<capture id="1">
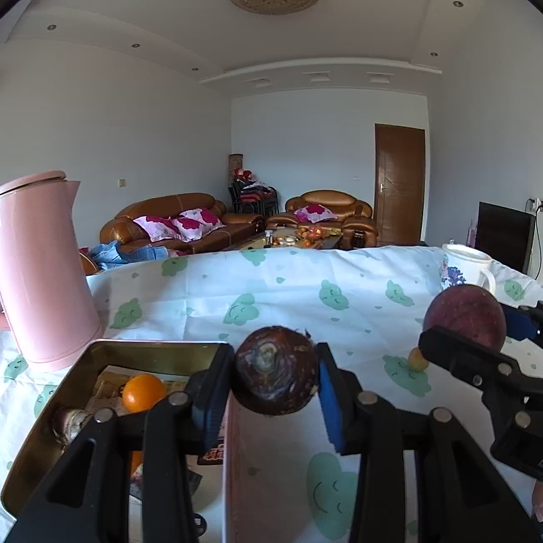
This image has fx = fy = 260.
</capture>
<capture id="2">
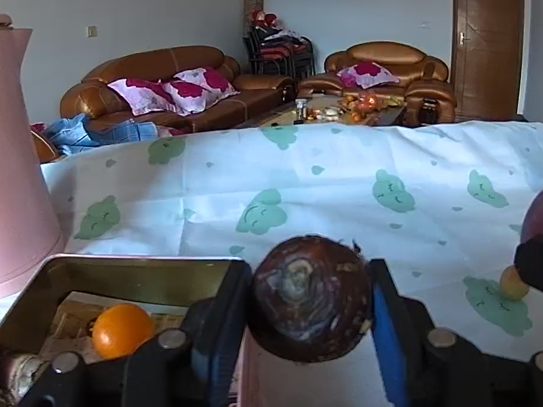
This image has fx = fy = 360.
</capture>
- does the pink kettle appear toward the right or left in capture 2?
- Left.
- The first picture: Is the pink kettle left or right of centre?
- Left.
